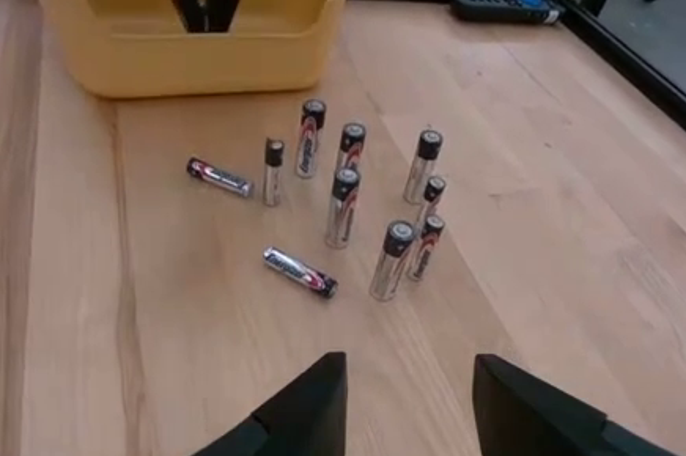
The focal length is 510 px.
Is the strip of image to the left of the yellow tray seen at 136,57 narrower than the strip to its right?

Yes

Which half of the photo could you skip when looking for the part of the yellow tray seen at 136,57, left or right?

Right

